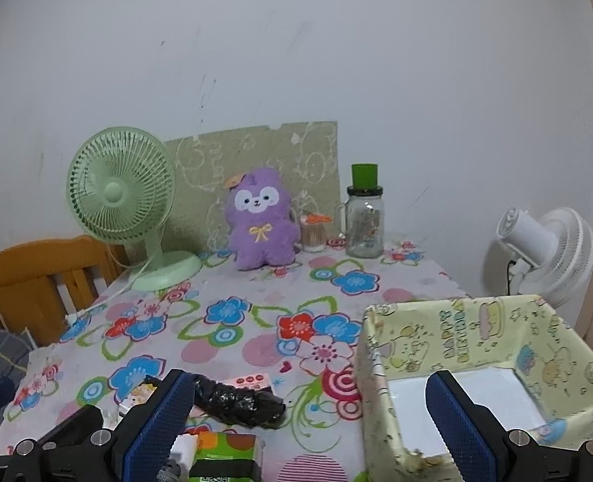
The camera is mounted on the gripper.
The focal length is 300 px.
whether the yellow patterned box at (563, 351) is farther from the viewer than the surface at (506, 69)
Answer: No
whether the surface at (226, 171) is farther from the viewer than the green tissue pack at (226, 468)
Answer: Yes
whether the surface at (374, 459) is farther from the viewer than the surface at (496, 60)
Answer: No
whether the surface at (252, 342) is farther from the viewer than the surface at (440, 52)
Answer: No
